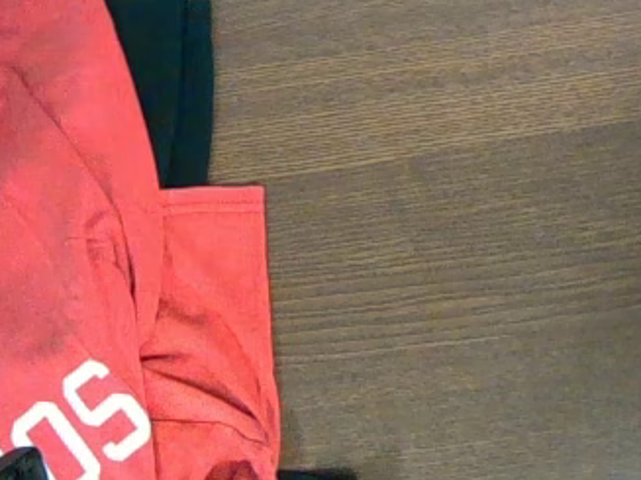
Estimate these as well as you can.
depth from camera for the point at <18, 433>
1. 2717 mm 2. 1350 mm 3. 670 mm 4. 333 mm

4. 333 mm

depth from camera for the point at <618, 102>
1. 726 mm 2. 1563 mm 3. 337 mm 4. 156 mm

3. 337 mm

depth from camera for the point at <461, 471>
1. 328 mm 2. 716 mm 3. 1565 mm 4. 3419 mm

1. 328 mm

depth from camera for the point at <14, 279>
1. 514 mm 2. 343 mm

2. 343 mm

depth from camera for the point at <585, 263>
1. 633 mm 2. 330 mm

2. 330 mm

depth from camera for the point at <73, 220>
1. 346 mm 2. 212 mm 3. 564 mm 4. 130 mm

1. 346 mm

